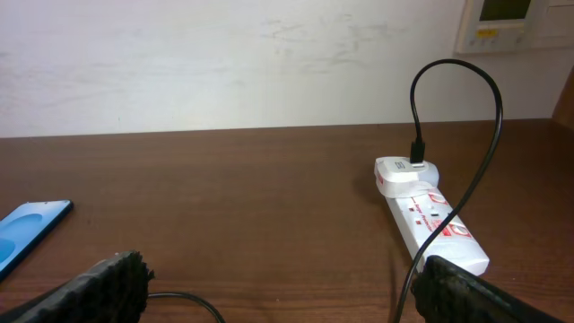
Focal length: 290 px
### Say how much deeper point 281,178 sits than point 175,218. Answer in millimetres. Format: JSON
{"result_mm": 72}

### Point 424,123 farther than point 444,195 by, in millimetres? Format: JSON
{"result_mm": 212}

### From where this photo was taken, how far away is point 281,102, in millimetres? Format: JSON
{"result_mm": 600}

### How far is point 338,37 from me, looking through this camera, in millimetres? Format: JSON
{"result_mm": 538}

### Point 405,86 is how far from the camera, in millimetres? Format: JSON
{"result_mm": 581}

